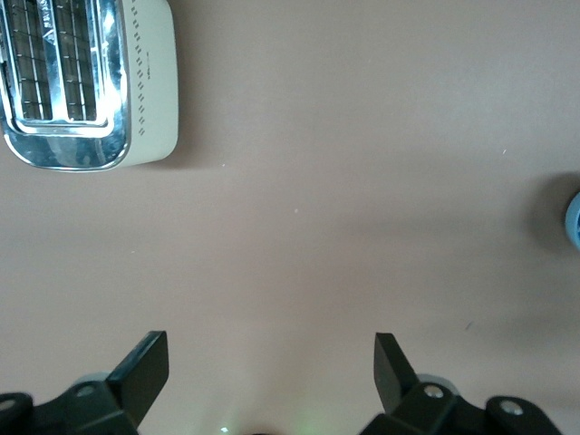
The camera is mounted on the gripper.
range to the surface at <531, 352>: 24.8 in
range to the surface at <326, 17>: 20.4 in
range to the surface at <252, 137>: 22.1 in
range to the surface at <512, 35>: 20.2 in
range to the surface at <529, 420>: 3.6 in
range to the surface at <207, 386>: 26.5 in
